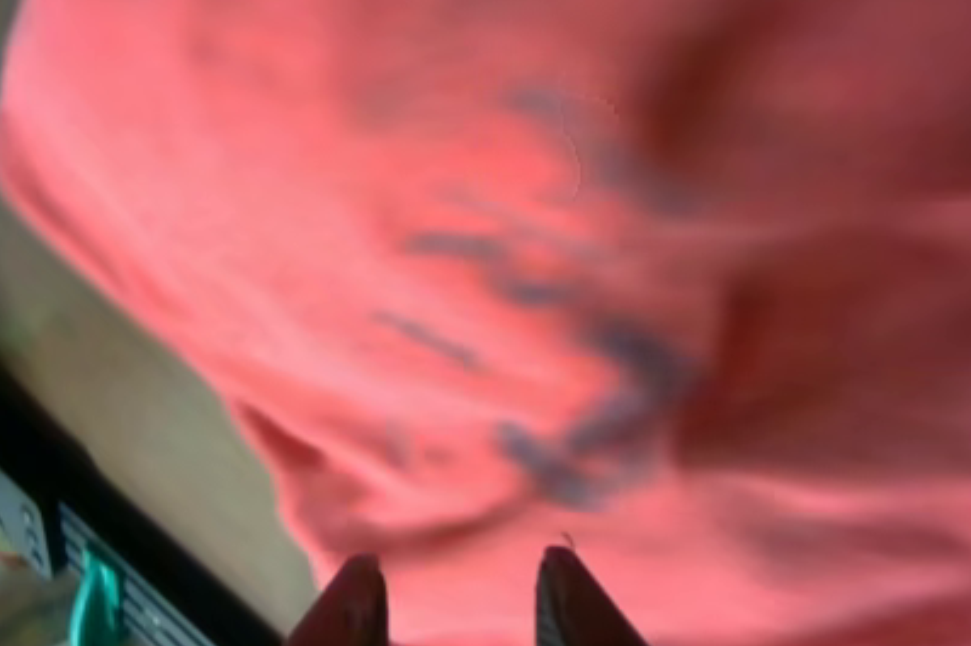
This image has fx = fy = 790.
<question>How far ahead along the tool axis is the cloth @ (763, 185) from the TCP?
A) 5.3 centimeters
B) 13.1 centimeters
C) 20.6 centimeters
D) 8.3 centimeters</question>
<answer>A)</answer>
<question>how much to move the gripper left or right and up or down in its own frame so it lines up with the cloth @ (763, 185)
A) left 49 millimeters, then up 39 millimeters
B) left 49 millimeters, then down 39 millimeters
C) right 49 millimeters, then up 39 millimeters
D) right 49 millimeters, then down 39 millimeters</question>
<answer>C)</answer>
